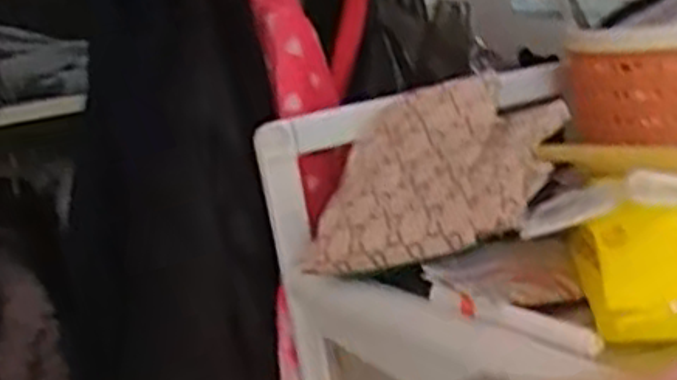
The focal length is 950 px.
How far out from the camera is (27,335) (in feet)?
3.742

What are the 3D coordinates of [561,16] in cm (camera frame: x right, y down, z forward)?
(16.6, -12.9, 70.8)

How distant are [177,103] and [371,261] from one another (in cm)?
52.5

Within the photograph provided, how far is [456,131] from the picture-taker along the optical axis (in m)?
0.553

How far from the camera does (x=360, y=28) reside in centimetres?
77.7

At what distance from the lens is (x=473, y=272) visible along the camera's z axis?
0.518 metres

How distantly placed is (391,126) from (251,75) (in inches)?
15.86

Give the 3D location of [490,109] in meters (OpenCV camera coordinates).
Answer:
(0.090, -0.047, 0.561)

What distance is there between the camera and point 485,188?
0.512 m

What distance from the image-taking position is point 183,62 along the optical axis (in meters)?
0.962

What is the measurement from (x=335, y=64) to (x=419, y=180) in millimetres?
257

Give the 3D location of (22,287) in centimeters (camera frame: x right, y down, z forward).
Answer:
(-36.1, 11.6, 115.7)

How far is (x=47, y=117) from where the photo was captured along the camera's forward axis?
1092 millimetres

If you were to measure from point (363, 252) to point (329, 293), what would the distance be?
0.053 metres

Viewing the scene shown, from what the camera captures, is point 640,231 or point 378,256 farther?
point 378,256

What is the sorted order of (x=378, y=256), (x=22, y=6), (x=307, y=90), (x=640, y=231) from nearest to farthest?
(x=640, y=231) → (x=378, y=256) → (x=307, y=90) → (x=22, y=6)

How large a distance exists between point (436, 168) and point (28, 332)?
29.31 inches

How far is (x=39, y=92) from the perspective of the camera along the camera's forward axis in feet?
3.544

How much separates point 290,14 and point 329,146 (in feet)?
0.410

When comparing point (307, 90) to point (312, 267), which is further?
point (307, 90)

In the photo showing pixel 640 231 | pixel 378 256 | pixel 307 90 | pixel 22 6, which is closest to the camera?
pixel 640 231

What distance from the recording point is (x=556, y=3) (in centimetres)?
69.8
